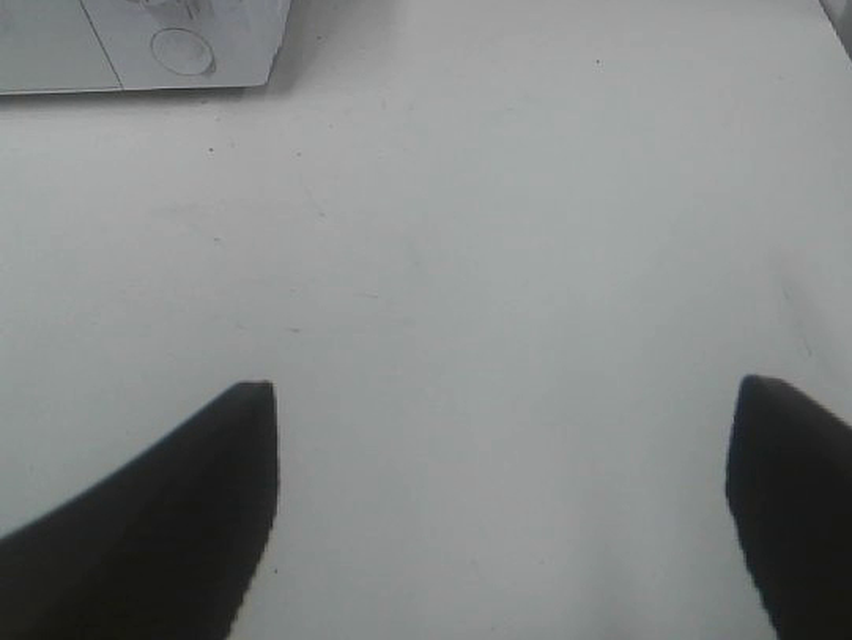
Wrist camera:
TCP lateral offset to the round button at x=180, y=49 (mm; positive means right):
-192
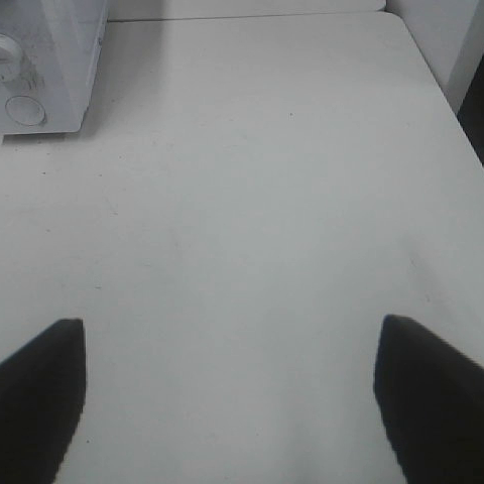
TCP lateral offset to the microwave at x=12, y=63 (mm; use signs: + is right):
-180
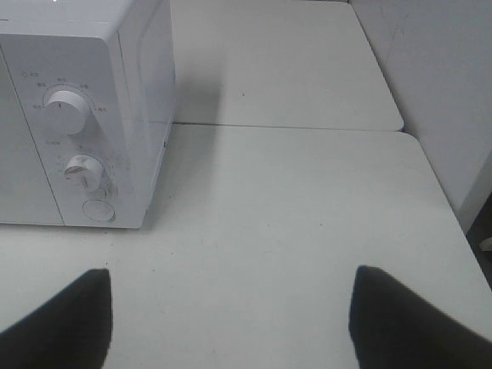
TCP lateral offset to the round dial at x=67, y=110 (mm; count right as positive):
-139
